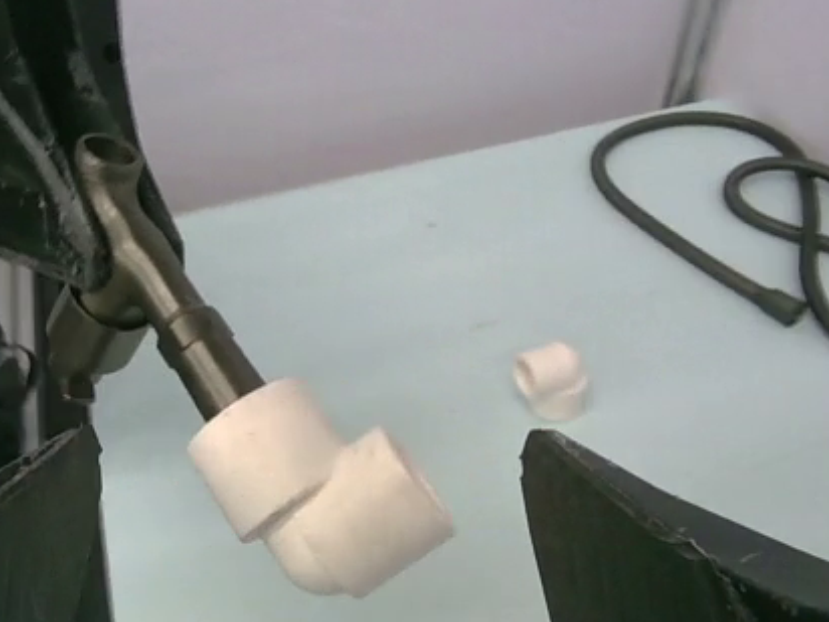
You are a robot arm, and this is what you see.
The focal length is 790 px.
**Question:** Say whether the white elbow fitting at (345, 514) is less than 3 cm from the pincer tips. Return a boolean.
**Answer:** False

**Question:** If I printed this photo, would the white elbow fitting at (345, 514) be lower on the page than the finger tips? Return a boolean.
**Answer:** True

